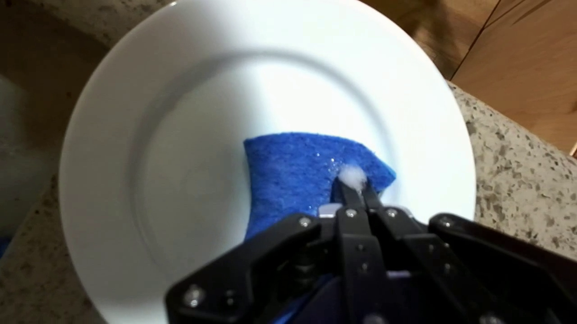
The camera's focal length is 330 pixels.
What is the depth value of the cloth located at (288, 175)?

6.7 in

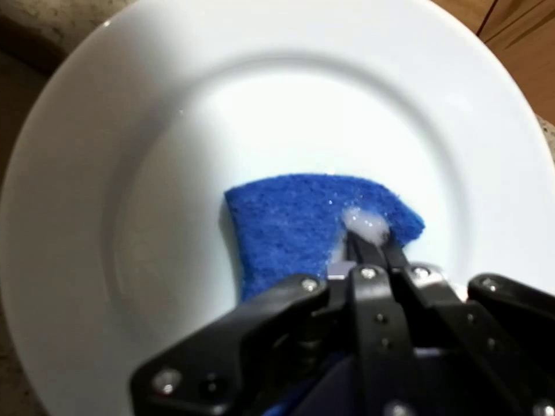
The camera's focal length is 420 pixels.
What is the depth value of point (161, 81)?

6.6 in

